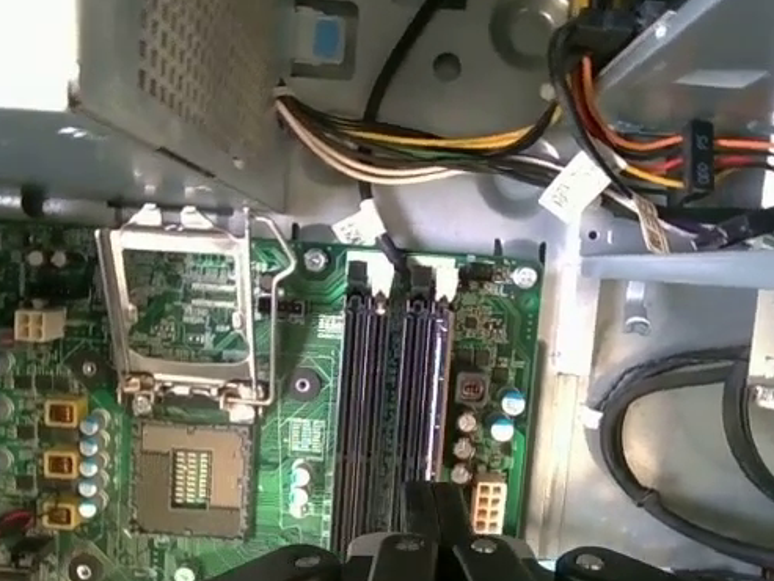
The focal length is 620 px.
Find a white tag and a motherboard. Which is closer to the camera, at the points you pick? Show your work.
White tag: pixel (581, 182), depth ≈ 18.7 cm
Motherboard: pixel (187, 396), depth ≈ 21.6 cm
Comparison: 18.7 < 21.6
Closer: white tag
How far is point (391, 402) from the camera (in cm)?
21.3
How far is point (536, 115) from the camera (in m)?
0.22
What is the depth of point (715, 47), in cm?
13.5
